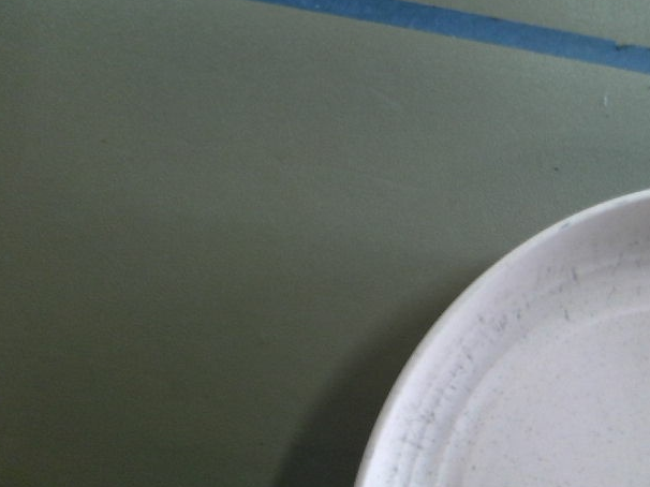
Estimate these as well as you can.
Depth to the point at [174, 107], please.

17.1 cm

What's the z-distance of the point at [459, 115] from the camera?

17.5 cm

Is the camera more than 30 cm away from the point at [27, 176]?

nope

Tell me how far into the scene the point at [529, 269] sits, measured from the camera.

15.1 cm

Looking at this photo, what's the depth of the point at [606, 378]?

16.5 cm

